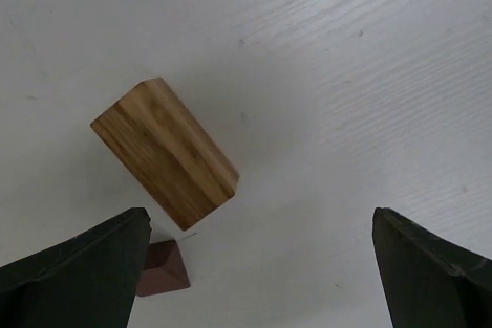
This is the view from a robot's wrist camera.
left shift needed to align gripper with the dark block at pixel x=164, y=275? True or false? true
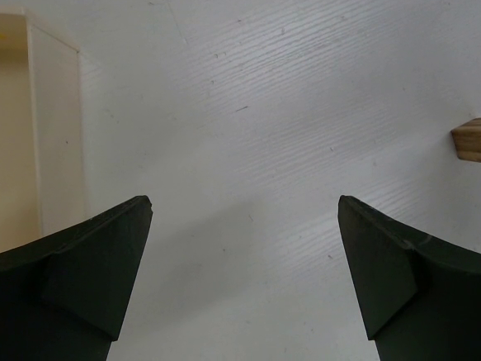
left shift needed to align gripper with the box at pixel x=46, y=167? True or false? true
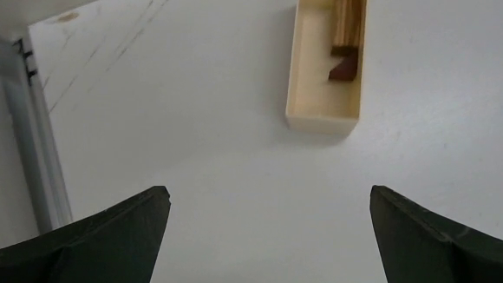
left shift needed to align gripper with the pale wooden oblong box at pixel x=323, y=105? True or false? false
